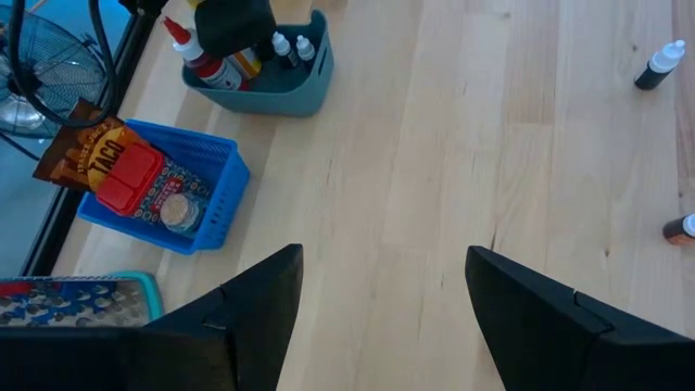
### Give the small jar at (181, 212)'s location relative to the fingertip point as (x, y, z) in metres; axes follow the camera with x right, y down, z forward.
(-0.164, -0.007, 0.210)

